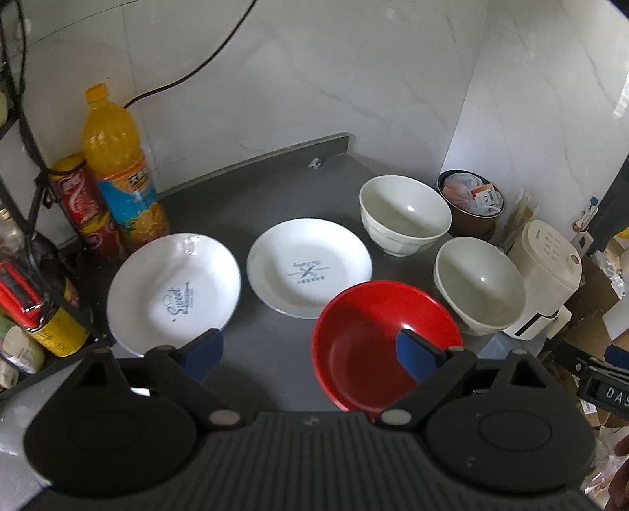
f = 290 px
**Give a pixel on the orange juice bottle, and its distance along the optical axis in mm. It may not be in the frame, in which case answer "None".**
(x=117, y=165), 303 millimeters

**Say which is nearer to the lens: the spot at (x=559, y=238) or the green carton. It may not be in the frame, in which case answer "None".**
None

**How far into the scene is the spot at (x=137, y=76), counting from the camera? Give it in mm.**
299 millimeters

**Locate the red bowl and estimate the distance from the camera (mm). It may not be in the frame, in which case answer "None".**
(x=370, y=346), 340 millimeters

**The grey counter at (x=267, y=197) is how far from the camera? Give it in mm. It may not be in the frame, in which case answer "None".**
535 millimeters

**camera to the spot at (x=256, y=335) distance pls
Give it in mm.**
367 millimeters

